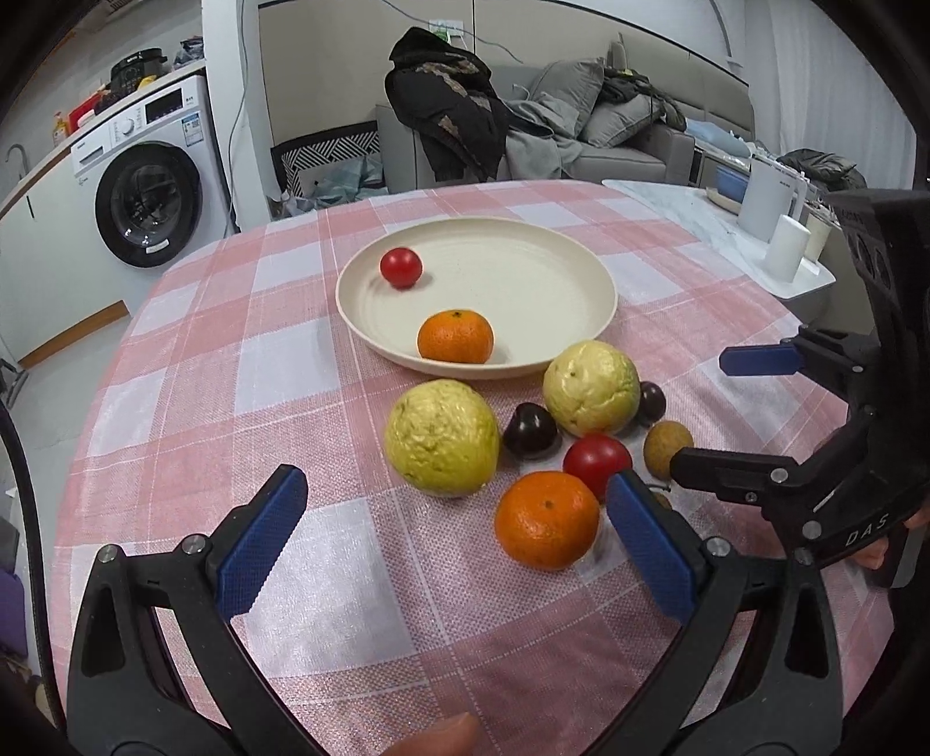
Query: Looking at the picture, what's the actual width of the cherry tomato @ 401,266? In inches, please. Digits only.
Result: 1.3
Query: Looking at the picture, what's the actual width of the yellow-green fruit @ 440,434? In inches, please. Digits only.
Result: 1.8
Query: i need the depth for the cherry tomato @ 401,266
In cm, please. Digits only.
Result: 25.8
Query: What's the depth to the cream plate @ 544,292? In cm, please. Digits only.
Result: 26.5
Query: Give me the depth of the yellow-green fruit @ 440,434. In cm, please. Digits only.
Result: 12.9
